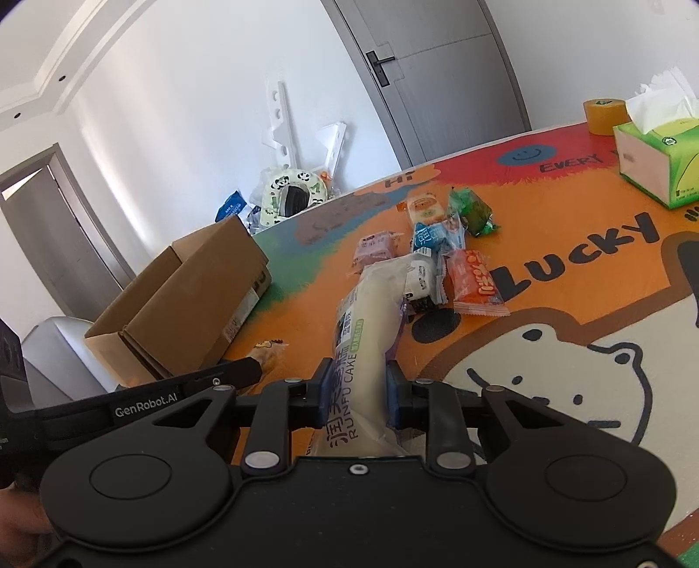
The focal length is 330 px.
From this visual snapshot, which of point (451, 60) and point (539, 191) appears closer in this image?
point (539, 191)

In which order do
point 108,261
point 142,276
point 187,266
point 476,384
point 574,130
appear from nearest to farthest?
1. point 476,384
2. point 187,266
3. point 142,276
4. point 574,130
5. point 108,261

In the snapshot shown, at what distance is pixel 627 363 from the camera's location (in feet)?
0.420

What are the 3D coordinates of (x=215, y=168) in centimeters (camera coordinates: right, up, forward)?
(-97.4, 81.4, 195.1)

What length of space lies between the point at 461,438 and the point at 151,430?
71mm

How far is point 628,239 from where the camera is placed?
19.1 cm

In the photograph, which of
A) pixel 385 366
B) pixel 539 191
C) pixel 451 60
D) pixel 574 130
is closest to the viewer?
pixel 385 366

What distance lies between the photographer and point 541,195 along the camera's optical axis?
0.298m

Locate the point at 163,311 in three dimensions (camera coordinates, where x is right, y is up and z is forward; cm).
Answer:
(-17.2, -2.0, 24.9)

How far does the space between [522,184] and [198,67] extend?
213.9 centimetres

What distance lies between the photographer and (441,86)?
1.547 metres

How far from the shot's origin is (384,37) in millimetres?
1409

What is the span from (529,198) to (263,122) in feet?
6.184

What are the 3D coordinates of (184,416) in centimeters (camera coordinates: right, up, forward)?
(-4.8, -3.5, 7.5)

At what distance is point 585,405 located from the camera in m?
0.126

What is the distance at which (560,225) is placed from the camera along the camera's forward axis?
0.245 metres

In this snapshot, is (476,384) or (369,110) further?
(369,110)

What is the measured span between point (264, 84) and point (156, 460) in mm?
2071

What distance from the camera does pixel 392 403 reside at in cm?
9.9

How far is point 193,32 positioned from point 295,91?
34.19 inches

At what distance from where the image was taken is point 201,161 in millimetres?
1925

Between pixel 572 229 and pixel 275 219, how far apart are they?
170.2cm

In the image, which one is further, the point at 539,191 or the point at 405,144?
the point at 405,144
